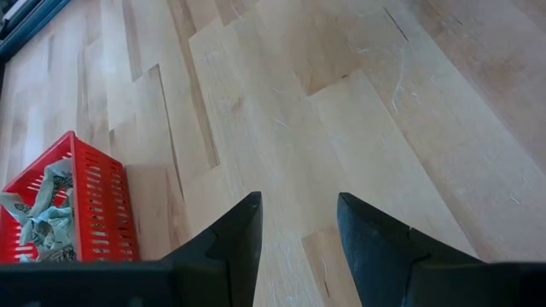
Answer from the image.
[request] If I want the fingers aimed exactly at the red basket seen at 105,226, how do I shift them without going forward?
1. 15 cm to the left, 7 cm down
2. 15 cm to the right, 7 cm down
3. 15 cm to the left, 7 cm up
4. 15 cm to the right, 7 cm up
[reply] 1
[request] What's the along-axis gap between the gripper tips and the red basket seen at 105,226?
1. 2 cm
2. 9 cm
3. 4 cm
[reply] 2
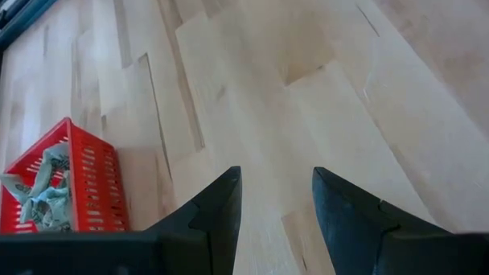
[request] If I want the fingers aimed exactly at the red basket seen at 100,215, how do I shift them without going forward?
1. 14 cm to the left, 9 cm down
2. 14 cm to the right, 9 cm up
3. 14 cm to the left, 9 cm up
4. 14 cm to the right, 9 cm down
[reply] 1
[request] What's the along-axis gap between the gripper tips and the red basket seen at 100,215?
1. 6 cm
2. 9 cm
[reply] 2
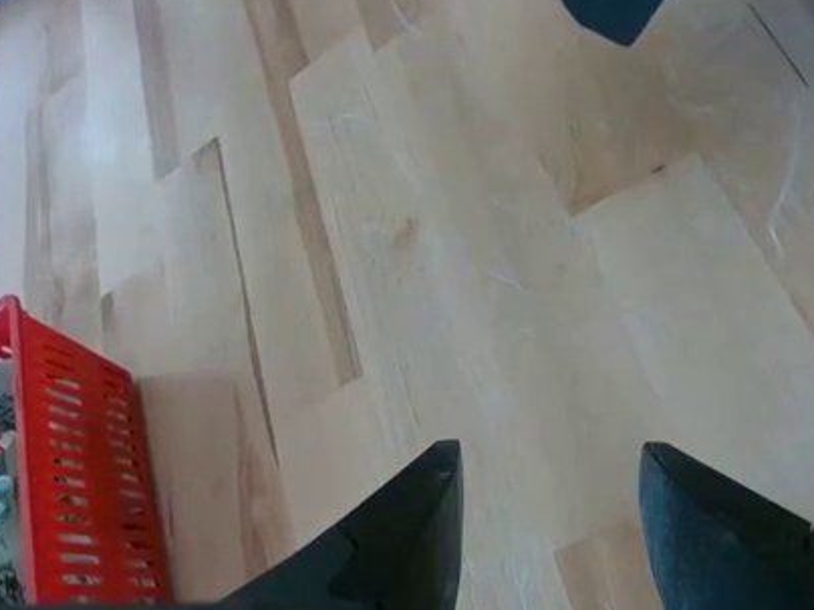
[request] If I want the fingers aimed exactly at the red basket seen at 87,494, how do I shift them without going forward?
1. 15 cm to the right, 7 cm down
2. 15 cm to the left, 7 cm down
3. 15 cm to the right, 7 cm up
4. 15 cm to the left, 7 cm up
[reply] 2
[request] What's the along-axis gap between the gripper tips and the red basket seen at 87,494?
1. 10 cm
2. 19 cm
3. 74 cm
4. 38 cm
[reply] 1
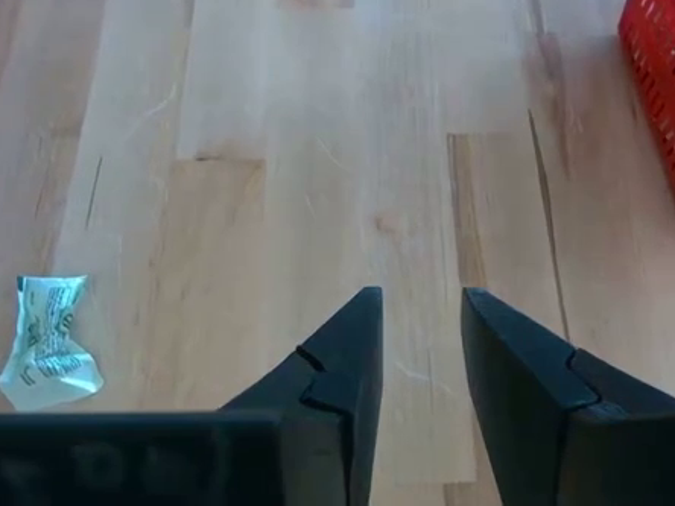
[request] If I want the fingers aimed exactly at the small pale crinkly packet seen at 49,377, how do I shift them without going forward?
1. 14 cm to the left, 6 cm down
2. 14 cm to the left, 6 cm up
3. 14 cm to the right, 6 cm up
4. 14 cm to the right, 6 cm down
[reply] 1
[request] What's the along-axis gap between the gripper tips and the small pale crinkly packet seen at 49,377?
1. 2 cm
2. 3 cm
3. 6 cm
[reply] 3
